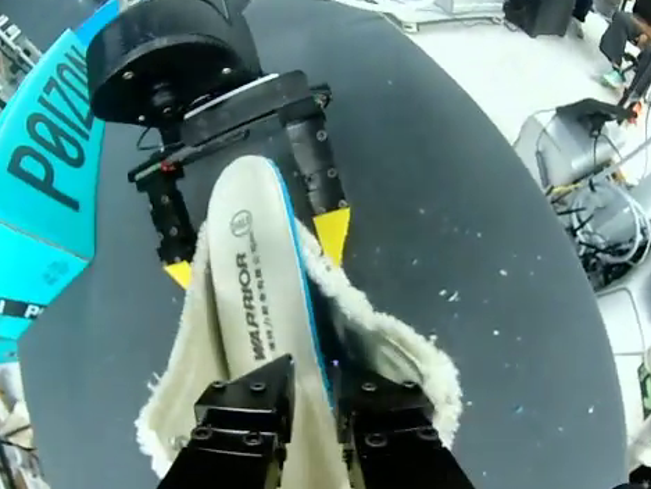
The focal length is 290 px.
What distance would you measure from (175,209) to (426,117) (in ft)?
0.64

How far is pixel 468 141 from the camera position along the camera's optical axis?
19.7cm

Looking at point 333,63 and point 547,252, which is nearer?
point 547,252

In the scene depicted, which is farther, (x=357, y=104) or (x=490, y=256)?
(x=357, y=104)

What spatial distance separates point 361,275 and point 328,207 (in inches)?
1.98

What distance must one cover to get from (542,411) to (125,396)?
30.9 cm

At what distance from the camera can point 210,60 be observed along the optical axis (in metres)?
0.10

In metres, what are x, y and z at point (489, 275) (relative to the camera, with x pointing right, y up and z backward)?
(0.103, -0.019, -0.164)

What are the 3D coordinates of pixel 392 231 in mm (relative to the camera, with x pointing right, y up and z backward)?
(42, 8, -183)

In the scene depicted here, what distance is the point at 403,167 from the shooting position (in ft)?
0.65

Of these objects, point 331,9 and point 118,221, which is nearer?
point 118,221

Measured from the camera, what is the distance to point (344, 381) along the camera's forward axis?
90 mm

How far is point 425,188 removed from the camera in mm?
189

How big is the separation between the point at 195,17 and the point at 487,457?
276 millimetres

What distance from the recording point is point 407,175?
195 millimetres

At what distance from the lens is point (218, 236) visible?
0.472ft

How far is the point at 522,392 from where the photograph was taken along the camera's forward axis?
13.5 centimetres
